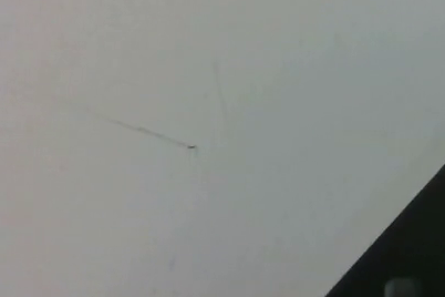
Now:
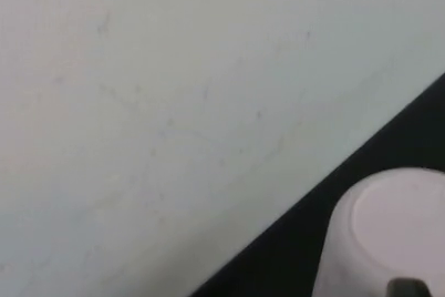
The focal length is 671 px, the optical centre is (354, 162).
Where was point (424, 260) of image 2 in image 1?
out of view
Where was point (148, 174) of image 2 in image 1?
out of view
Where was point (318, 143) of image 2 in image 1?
[295, 292]
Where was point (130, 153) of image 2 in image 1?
out of view
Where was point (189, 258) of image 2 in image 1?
out of view
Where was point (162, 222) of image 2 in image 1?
out of view
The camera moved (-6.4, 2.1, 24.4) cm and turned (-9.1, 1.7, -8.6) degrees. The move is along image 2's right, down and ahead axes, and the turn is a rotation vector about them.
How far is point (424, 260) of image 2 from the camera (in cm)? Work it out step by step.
Same point in image 1: out of view, so can't triangulate
Depth ≈ 21.5 cm
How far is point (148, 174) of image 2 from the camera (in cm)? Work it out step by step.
Same point in image 1: out of view, so can't triangulate
Depth ≈ 30.3 cm
